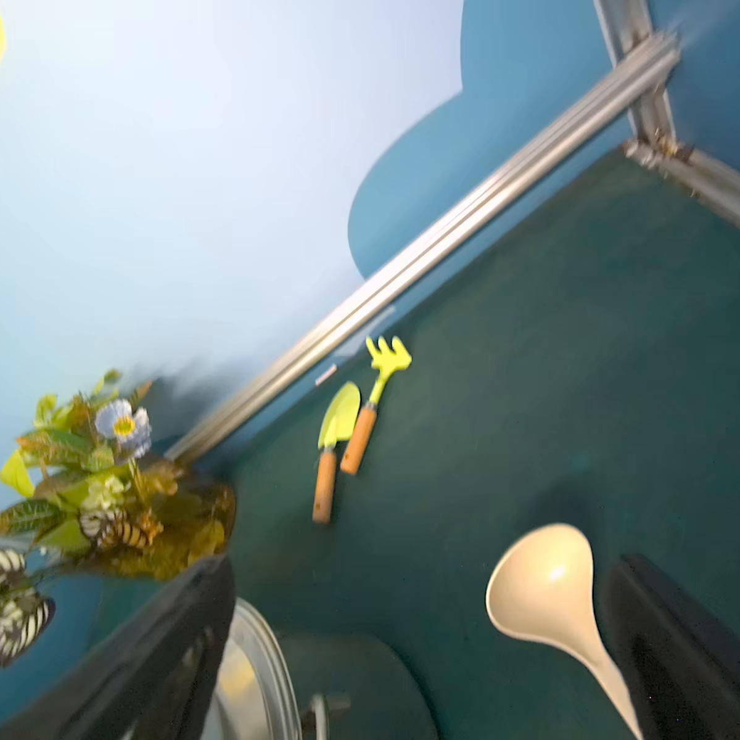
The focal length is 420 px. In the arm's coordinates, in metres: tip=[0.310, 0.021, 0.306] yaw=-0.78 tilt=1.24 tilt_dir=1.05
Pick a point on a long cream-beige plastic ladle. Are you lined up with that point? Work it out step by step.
Long cream-beige plastic ladle: pixel (539, 581)
Spot straight below the gripper: (672, 684)
Gap right in the image ~ -0.065 m
Gap up in the image ~ 0.060 m
Image right, in the arm's axes = (cos(yaw), sin(yaw)) = (cos(-0.78), sin(-0.78)) = (0.711, -0.703)
Image up, in the arm's axes = (-sin(yaw), cos(yaw)) = (0.703, 0.711)
Move = gap right * image right + gap up * image up = -0.065 * (0.711, -0.703) + 0.060 * (0.703, 0.711) = (-0.004, 0.088) m
New position = tip + move = (0.310, 0.021) + (-0.004, 0.088) = (0.306, 0.109) m
Distance to move = sqrt((-0.004)**2 + 0.088**2) = 0.088 m
Lined up (within 0.02 m)? 0.088 >= 0.02, so no
